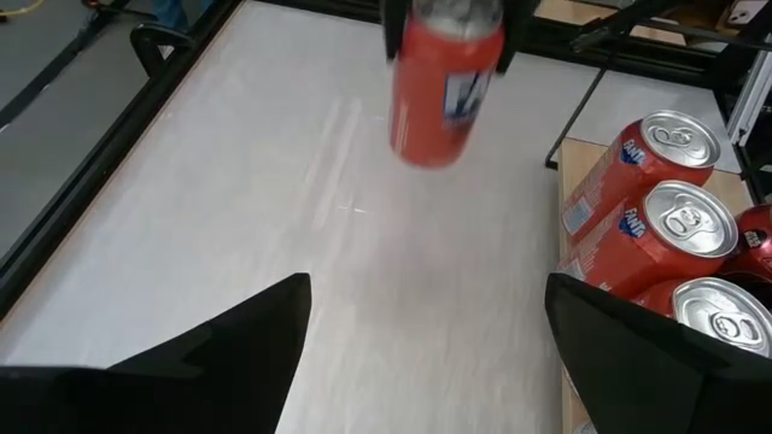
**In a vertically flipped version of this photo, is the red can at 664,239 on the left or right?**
right

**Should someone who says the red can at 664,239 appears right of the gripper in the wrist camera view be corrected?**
no

